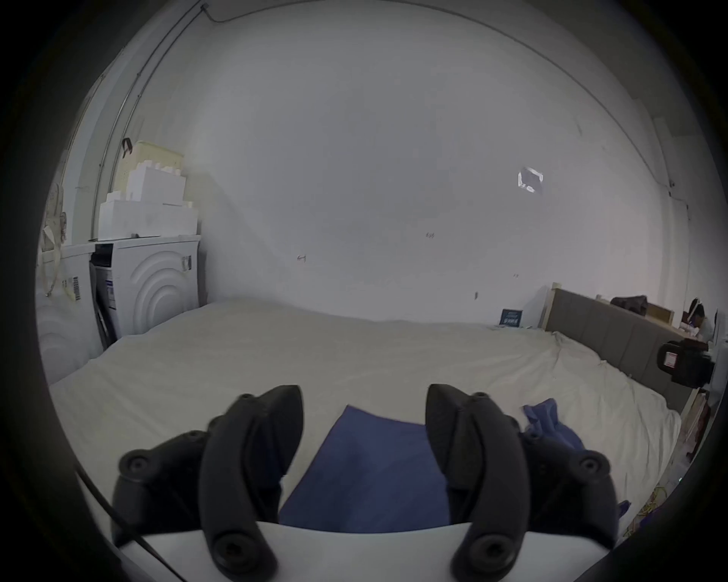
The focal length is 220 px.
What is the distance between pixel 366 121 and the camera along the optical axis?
91.6cm

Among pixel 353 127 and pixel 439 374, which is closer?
pixel 439 374

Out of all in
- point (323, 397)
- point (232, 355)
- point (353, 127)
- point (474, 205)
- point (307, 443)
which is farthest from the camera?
point (474, 205)

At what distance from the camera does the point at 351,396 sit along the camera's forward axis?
0.48 m

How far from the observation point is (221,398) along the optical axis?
36.6cm

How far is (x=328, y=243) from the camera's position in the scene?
1.06 m

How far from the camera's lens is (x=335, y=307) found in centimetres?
112.8

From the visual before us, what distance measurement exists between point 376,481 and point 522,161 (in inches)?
65.11

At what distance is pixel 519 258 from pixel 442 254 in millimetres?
542

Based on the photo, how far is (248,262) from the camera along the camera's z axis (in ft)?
3.53

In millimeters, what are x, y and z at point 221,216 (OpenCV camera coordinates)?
(-824, -436, 1016)

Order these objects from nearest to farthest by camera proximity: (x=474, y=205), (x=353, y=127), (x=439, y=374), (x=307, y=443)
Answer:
1. (x=307, y=443)
2. (x=439, y=374)
3. (x=353, y=127)
4. (x=474, y=205)

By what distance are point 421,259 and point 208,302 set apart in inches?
50.87

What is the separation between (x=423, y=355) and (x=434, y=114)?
1.25 metres

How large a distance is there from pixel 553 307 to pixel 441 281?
2.717 feet

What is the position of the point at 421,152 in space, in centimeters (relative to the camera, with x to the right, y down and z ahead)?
(30.3, -73.6, 96.2)

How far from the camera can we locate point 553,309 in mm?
1042

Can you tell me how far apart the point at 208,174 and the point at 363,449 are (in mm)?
1515

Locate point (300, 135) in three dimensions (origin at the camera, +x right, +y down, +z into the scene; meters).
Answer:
(-0.345, -0.840, 0.928)

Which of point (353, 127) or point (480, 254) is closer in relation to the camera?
point (353, 127)

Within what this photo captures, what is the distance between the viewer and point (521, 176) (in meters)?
0.98

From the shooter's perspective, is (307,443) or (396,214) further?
(396,214)

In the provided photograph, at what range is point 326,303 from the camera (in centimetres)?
112.3
